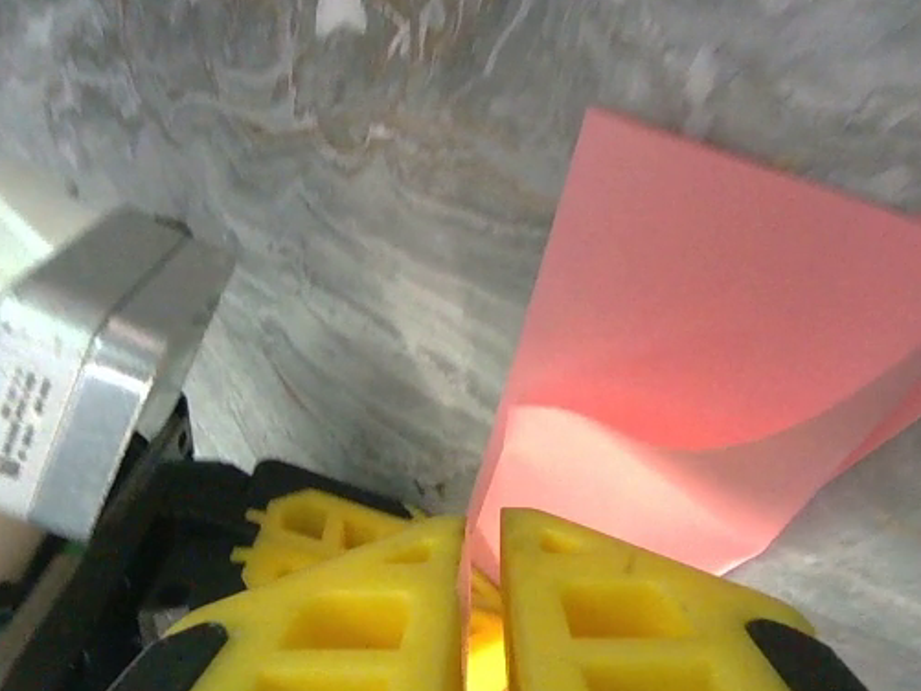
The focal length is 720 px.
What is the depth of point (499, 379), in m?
0.163
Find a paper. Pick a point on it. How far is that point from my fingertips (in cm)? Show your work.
Where the fingertips would meet: pixel (486, 546), depth ≈ 9.3 cm
Paper: pixel (739, 324), depth ≈ 12.5 cm
Forward = object depth - fingertip depth = 12.5 - 9.3 = 3.2 cm
Right of the fingertips ≈ 4.4 cm
Down from the fingertips ≈ -2.7 cm
Distance = √(forward² + right² + down²) = √(3.2² + 4.4² + (-2.7)²) = 6.1 cm
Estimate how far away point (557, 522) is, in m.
0.085
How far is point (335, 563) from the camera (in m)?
0.076
